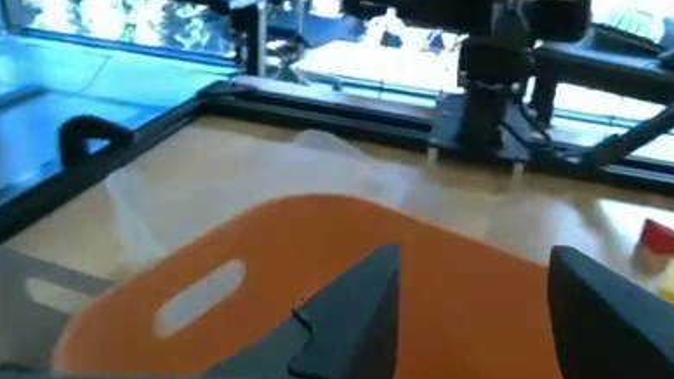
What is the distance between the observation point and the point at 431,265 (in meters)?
0.332

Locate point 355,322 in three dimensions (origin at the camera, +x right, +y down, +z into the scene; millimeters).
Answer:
(3, 17, 73)

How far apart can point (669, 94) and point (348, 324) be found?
107.2cm

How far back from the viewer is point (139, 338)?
27.8 cm

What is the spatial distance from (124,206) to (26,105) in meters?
3.019

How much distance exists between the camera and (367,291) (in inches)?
3.28

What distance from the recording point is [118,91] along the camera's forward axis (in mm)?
3285

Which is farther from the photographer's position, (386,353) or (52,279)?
(52,279)

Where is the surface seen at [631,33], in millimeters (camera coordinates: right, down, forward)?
(616, -326, 1090)

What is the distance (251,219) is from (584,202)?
1.504ft

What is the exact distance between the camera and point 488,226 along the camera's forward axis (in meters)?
0.581

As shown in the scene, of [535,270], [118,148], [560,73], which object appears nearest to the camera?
[535,270]

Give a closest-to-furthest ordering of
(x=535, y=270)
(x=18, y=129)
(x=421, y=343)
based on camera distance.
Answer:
1. (x=535, y=270)
2. (x=421, y=343)
3. (x=18, y=129)

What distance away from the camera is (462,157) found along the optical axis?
701 mm

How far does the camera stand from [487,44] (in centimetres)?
62.7

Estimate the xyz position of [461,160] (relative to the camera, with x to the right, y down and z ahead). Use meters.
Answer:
(0.162, -0.037, 0.712)

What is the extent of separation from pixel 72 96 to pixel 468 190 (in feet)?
10.024

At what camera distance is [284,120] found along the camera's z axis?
766mm

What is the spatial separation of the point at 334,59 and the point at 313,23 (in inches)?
10.26

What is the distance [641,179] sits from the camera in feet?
2.172

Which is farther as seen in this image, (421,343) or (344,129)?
(344,129)

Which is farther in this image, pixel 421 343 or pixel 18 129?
pixel 18 129

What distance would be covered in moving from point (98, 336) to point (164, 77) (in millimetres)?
3483
